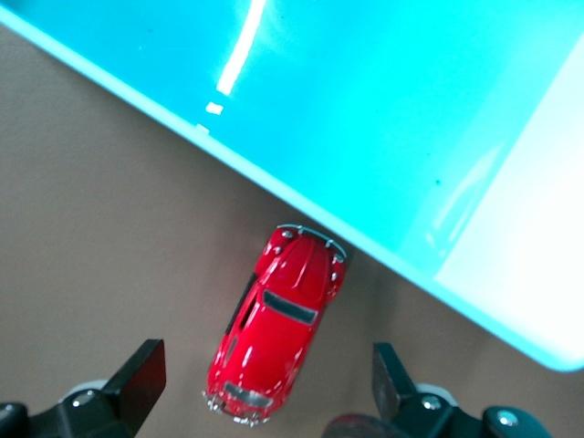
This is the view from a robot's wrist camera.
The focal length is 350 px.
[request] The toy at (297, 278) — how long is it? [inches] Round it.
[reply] 3 inches
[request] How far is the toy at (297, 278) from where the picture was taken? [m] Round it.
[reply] 0.15 meters
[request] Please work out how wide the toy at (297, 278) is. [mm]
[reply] 35 millimeters
